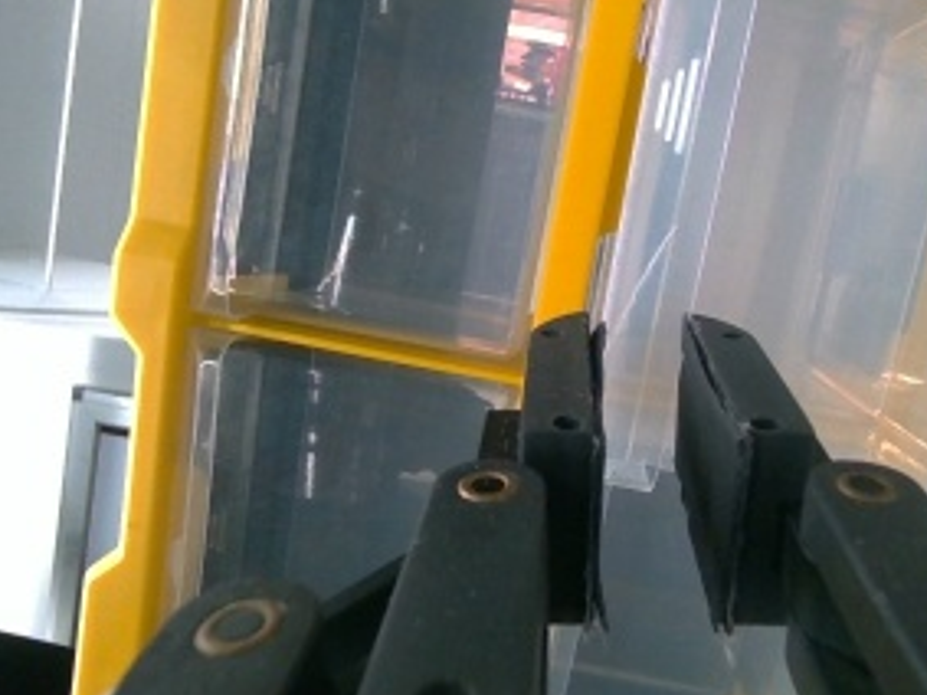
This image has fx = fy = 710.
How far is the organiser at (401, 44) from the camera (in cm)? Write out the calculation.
Physical size ≈ 7.8 cm
Edge pixels: (231, 98), (555, 150)
Apparent size = sqrt((555 - 231)^2 + (150 - 98)^2) = 328 px
Distance = focal length * physical size / apparent size = 710 * 7.8 / 328 = 16.9 cm
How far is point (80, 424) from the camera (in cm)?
134.5
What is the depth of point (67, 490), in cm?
136.5
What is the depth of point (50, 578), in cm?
139.4
